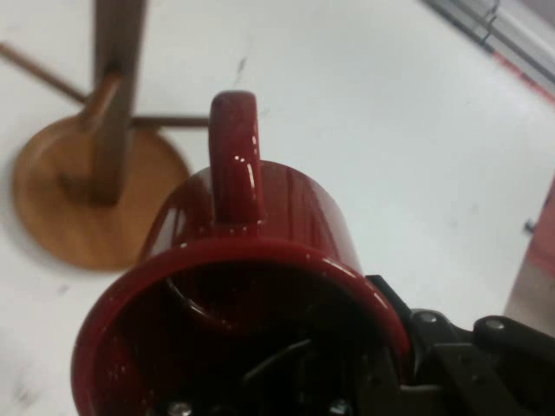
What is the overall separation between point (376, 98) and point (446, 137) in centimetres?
10.2

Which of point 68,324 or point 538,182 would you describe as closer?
point 68,324

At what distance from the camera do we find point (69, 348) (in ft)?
1.298

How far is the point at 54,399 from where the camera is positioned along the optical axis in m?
0.384

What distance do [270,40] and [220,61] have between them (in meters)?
0.072

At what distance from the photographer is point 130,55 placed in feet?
0.868

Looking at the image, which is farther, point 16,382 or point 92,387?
point 16,382

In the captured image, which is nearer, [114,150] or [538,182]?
[114,150]

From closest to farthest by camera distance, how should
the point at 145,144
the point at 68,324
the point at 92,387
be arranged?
the point at 92,387 → the point at 68,324 → the point at 145,144

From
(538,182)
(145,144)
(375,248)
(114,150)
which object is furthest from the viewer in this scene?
(538,182)

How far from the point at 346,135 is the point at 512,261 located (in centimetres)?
24.5

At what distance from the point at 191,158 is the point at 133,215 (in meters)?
0.085

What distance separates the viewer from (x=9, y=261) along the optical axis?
0.405 metres

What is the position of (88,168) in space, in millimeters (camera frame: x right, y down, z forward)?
(-160, -33, 446)

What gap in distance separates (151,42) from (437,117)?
359 millimetres

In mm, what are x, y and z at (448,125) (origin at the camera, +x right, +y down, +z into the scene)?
(216, -104, 669)

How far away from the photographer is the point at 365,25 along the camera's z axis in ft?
2.238

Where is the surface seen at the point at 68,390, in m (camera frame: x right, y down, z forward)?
(-0.154, 0.135, 0.389)

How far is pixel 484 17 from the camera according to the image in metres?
0.936

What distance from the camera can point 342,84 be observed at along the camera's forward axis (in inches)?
24.60

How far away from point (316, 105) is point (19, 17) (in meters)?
0.307

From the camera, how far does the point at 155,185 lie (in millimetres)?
459

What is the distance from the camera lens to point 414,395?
0.105m
